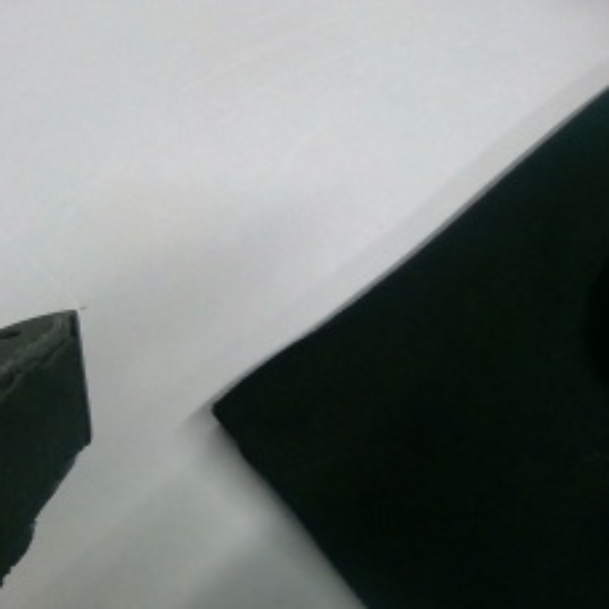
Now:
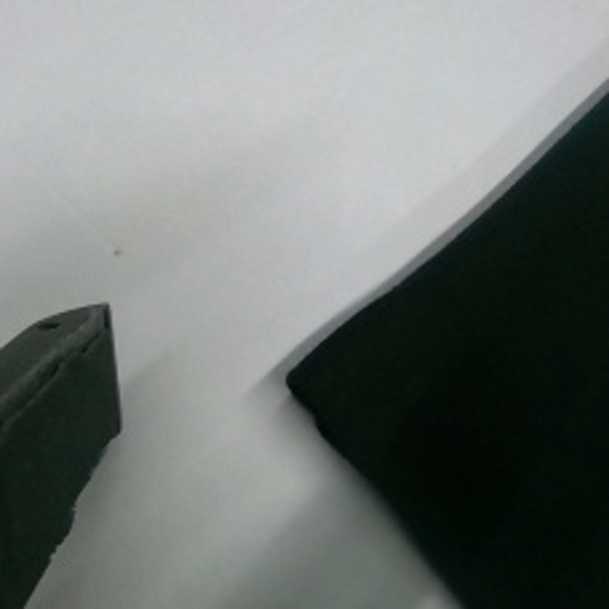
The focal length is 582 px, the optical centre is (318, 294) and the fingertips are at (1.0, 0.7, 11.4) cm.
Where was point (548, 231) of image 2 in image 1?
[456, 282]
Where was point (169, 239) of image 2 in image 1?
[127, 295]
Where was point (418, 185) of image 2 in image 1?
[345, 246]
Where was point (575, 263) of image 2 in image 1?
[479, 310]
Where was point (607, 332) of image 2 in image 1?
[506, 369]
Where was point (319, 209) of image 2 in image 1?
[256, 268]
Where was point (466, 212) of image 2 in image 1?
[386, 268]
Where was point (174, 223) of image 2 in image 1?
[133, 282]
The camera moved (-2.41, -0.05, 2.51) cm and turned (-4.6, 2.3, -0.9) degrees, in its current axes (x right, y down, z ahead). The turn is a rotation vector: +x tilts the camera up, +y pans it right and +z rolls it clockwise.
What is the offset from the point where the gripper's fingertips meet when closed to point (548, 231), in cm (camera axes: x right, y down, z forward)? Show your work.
In image 1: (456, 282)
Lens distortion: small
Corrected for the turn = (456, 282) rotated by (4.6, -2.3, 0.9) degrees = (433, 237)
Parallax in x = 433 − 548 = -115 px
Pixels from centre = 433 − 318 = 115 px
Depth = (focal length × move right − pixels from centre × move ahead) / parallax = (582 × (-2.41) − 115 × 2.51) / (-115) = (-1402.62 − 288.65) / (-115) = -1691.27 / (-115) = 14.7 cm
Right of the camera = (x − centre x) × depth / focal length = (548 − 318) × 14.7 / 582 = 5.8 cm
Down from the camera = (y − centre y) × depth / focal length = (231 − 294) × 14.7 / 582 = -1.6 cm
From the fingertips = (right, down, depth) − fingertips = (5.8, -1.6, 14.7) − (1.0, 0.7, 11.4) = (4.8, -2.3, 3.3) cm
Between the fingers? no
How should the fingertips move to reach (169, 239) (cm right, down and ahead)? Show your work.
In image 1: (127, 295)
Lens distortion: small
Corrected for the turn = (127, 295) rotated by (4.6, -2.3, 0.9) degrees = (100, 245)
Parallax in x = 100 − 169 = -69 px
Pixels from centre = 100 − 318 = -218 px
Depth = (focal length × move right − pixels from centre × move ahead) / parallax = (582 × (-2.41) − (-218) × 2.51) / (-69) = (-1402.62 − (-547.18)) / (-69) = -855.44 / (-69) = 12.4 cm
Right of the camera = (x − centre x) × depth / focal length = (169 − 318) × 12.4 / 582 = -3.2 cm
Down from the camera = (y − centre y) × depth / focal length = (239 − 294) × 12.4 / 582 = -1.2 cm
From the fingertips = (right, down, depth) − fingertips = (-3.2, -1.2, 12.4) − (1.0, 0.7, 11.4) = (-4.2, -1.9, 1.0) cm
Between the fingers? no
